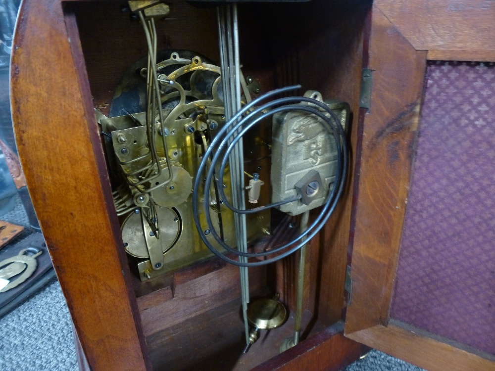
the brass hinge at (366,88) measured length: 1.2 inches.
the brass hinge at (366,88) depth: 15.8 inches.
